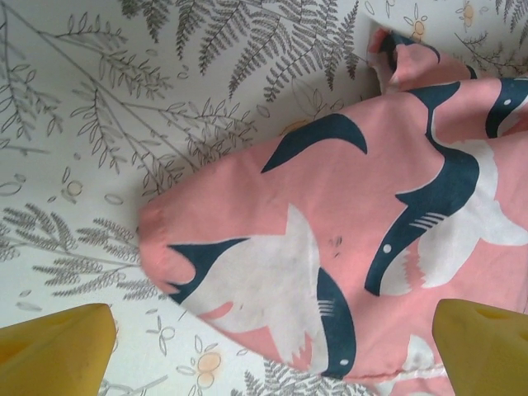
the pink garment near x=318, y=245 left/right of gripper	right
the pink garment offset from the gripper tips along pointing direction	6.3cm
